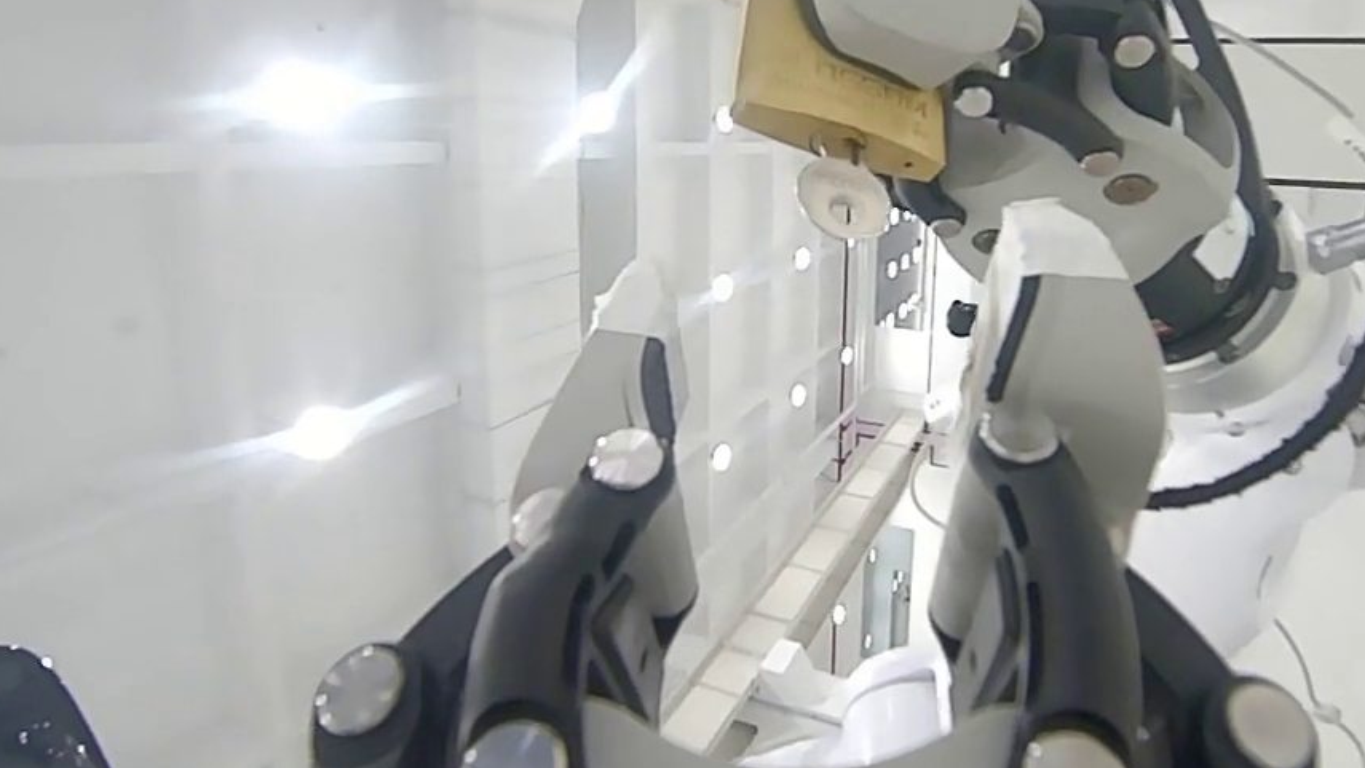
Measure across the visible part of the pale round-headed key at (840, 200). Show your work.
Real span ≈ 2.3 cm
Opposite edges: (798, 186), (890, 217)
Span in pixels = √((890 - 798)² + (217 - 186)²) = 97 px
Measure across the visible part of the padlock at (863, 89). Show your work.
Real span ≈ 5.0 cm
Opposite edges: (737, 50), (943, 114)
Span in pixels = √((943 - 737)² + (114 - 50)²) = 216 px
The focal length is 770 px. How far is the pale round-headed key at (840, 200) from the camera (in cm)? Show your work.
Distance from the camera = focal length · real span / span in pixels = 770 · 2.3 / 97 = 18.3 cm
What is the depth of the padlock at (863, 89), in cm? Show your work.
Distance from the camera = focal length · real span / span in pixels = 770 · 5.0 / 216 = 17.8 cm
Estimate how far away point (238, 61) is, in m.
2.880
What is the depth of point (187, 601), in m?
2.931
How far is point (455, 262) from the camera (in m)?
3.820
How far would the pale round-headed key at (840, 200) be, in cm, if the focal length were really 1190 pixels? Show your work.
Distance from the camera = focal length · real span / span in pixels = 1190 · 2.3 / 97 = 28.2 cm
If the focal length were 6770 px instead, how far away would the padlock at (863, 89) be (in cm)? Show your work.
Distance from the camera = focal length · real span / span in pixels = 6770 · 5.0 / 216 = 156.7 cm
